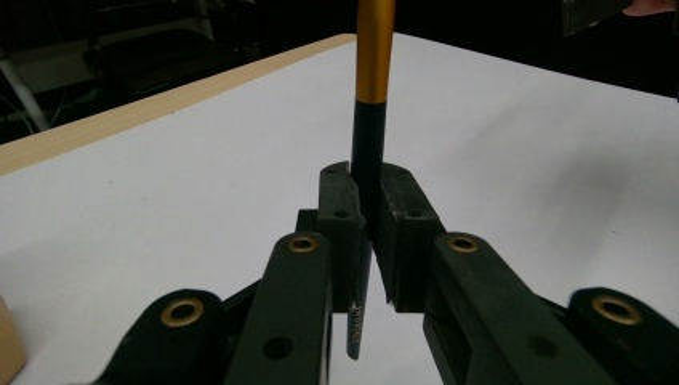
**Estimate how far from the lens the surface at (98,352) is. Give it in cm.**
17.1

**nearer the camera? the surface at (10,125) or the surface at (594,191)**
surface at (594,191)

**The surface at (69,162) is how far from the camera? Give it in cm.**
29.0

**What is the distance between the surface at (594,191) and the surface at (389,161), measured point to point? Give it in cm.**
16.2

